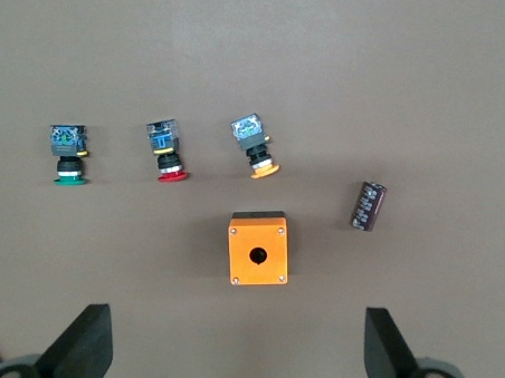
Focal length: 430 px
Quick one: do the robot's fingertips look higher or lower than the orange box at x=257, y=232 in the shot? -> lower
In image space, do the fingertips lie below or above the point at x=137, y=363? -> above
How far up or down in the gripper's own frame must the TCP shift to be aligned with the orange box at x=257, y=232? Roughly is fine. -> down 7 cm
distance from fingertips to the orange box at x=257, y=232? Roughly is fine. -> approx. 37 cm
